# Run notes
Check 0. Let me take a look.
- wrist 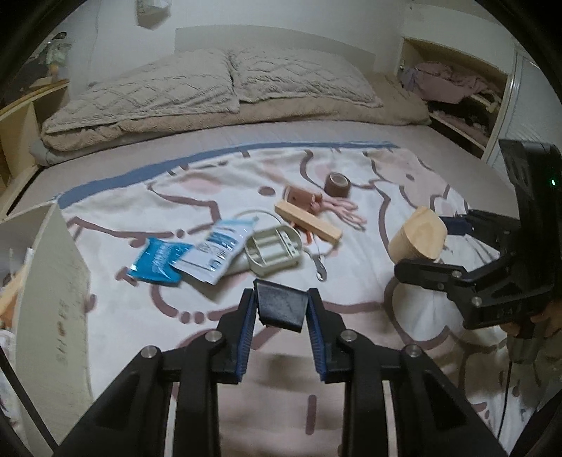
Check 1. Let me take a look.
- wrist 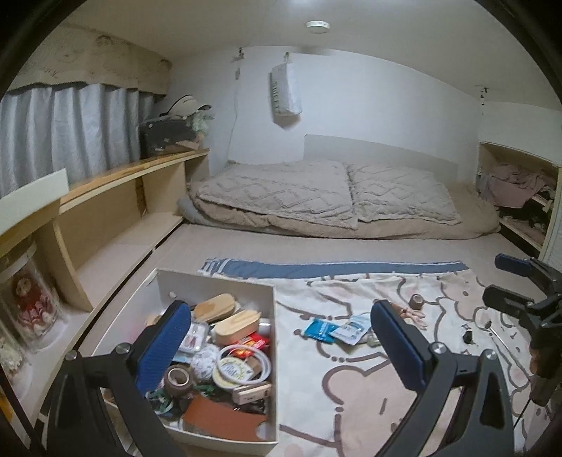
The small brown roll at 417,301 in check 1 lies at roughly 47.5 cm from the camera.
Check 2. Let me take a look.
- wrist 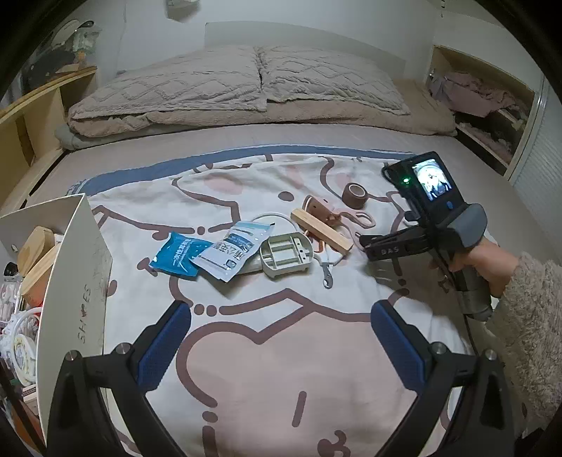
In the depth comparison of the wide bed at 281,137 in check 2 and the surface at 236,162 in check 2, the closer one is the surface at 236,162 in check 2.
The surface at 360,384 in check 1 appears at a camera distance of 31.2 cm.
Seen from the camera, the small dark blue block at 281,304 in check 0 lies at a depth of 10.6 cm.
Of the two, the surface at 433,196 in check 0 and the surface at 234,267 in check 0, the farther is the surface at 433,196 in check 0.
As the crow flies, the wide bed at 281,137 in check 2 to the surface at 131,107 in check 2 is 50.4 cm.
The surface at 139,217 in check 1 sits 91.4 cm from the camera.
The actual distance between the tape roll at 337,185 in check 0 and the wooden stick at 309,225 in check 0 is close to 10.6 cm.
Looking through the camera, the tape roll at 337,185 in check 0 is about 32.7 cm away.
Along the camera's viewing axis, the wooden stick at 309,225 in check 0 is 26.8 cm out.
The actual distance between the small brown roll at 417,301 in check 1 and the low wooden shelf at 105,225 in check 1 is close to 111.7 cm.
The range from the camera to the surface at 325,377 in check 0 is 6.3 cm.
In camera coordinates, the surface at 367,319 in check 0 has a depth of 19.7 cm.
